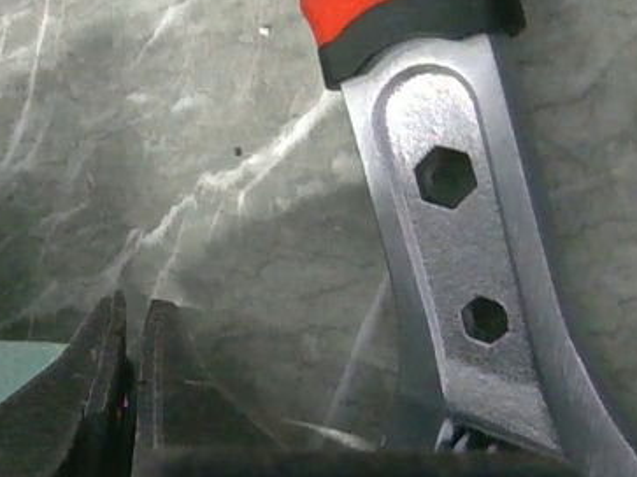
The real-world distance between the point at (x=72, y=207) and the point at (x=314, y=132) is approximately 0.067 m.
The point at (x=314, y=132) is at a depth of 0.134 m.
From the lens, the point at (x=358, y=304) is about 0.135 m away.
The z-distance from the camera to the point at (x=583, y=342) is 0.108 m.
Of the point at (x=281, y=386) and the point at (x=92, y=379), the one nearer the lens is the point at (x=92, y=379).
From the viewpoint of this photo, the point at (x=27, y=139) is 0.175 m away.
